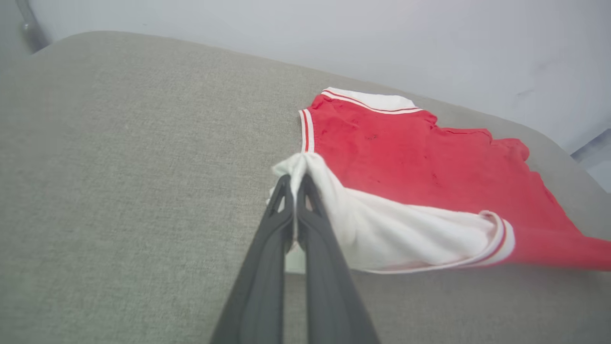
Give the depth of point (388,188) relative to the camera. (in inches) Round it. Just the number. 10
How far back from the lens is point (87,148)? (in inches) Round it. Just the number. 8
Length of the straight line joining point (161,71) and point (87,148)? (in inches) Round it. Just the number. 6
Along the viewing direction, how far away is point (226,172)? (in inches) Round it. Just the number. 9
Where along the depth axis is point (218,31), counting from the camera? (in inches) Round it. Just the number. 23
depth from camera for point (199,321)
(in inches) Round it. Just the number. 6
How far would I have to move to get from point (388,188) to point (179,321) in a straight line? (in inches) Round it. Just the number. 9
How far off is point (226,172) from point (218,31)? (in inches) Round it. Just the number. 20
